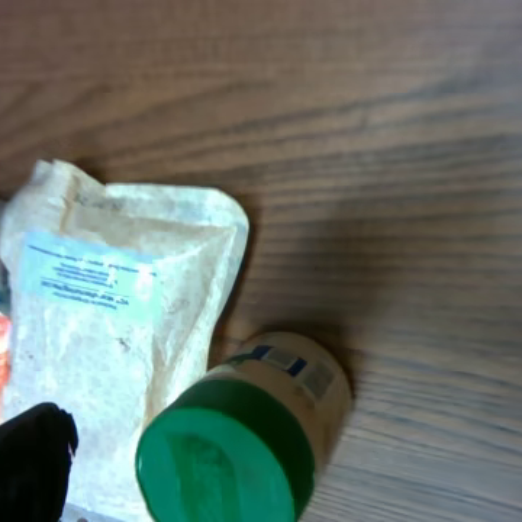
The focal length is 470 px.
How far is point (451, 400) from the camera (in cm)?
22.0
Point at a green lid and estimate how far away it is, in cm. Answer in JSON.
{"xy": [225, 458], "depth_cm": 16.3}
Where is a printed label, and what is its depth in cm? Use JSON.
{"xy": [77, 273], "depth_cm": 22.9}
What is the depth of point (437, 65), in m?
0.196
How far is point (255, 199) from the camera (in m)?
0.233
